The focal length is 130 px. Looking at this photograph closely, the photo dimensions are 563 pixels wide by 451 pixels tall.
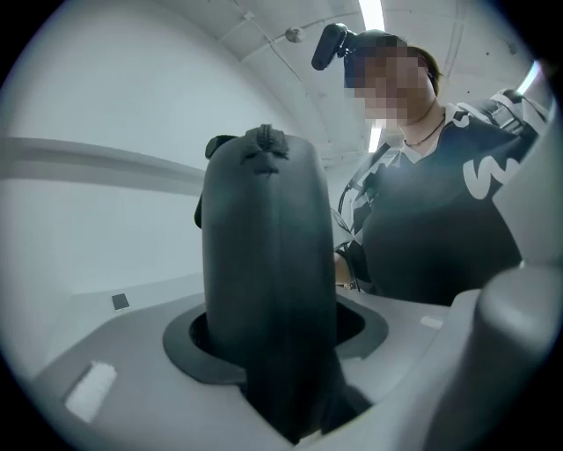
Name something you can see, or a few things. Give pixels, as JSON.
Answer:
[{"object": "case", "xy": [265, 292]}, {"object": "small zipper fitting", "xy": [266, 138]}]

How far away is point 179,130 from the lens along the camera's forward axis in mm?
642

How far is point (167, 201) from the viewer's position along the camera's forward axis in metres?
0.728

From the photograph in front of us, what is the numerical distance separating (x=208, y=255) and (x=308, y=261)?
0.059 m

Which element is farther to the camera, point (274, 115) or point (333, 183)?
point (333, 183)

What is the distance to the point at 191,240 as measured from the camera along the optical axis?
87.1 centimetres

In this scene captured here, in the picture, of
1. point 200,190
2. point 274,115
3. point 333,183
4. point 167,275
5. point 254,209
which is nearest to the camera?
point 254,209

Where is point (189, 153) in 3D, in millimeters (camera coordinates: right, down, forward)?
(-613, -469, 733)

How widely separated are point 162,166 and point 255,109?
52.41 inches

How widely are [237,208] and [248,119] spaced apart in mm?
1678

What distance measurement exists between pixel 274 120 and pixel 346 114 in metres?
1.596

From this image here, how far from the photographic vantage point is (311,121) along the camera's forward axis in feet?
7.791

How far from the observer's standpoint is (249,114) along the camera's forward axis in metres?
1.251

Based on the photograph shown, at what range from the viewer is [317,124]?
2470 mm

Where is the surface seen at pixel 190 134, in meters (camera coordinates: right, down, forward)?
(-0.628, -0.621, 0.719)

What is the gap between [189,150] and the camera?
2.393ft

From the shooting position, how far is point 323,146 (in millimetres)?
3281

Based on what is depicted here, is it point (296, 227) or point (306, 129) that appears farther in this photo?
point (306, 129)
